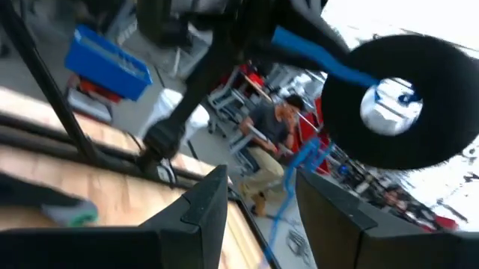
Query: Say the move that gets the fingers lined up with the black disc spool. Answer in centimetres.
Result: right 6.5; up 5.0
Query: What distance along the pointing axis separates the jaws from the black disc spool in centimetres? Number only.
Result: 1.2
